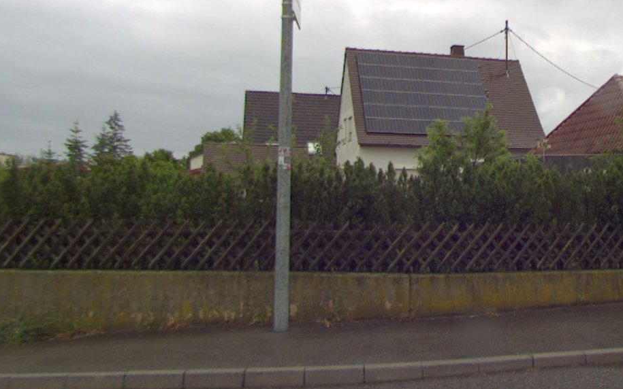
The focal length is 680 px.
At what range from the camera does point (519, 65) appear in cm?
3424

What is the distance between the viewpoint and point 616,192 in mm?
8276

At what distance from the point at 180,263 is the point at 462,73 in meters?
27.3

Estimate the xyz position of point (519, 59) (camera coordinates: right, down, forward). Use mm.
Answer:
(11055, -6968, 34727)

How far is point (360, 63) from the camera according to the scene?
108 feet

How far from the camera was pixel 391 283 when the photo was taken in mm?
7681

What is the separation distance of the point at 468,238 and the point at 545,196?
3.81ft

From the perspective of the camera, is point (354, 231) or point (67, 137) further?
point (67, 137)

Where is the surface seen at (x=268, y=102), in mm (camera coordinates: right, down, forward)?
(-3171, -6907, 53653)

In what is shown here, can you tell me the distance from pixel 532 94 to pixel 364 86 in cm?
867

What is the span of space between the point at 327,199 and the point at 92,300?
2.89 m

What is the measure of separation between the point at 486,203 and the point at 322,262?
2.12 meters

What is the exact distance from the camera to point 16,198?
341 inches

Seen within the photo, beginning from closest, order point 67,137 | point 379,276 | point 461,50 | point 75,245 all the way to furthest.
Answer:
1. point 379,276
2. point 75,245
3. point 461,50
4. point 67,137

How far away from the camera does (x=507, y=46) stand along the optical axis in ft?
111

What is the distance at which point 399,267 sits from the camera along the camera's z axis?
819cm

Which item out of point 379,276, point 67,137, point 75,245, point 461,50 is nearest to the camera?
point 379,276

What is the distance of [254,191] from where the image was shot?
8.38 m

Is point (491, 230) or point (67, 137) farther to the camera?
point (67, 137)

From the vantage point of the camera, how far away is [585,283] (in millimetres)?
8027

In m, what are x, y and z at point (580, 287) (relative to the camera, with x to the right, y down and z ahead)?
(3.34, 1.12, 8.04)

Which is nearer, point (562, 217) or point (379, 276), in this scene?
point (379, 276)

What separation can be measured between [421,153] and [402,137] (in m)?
17.7
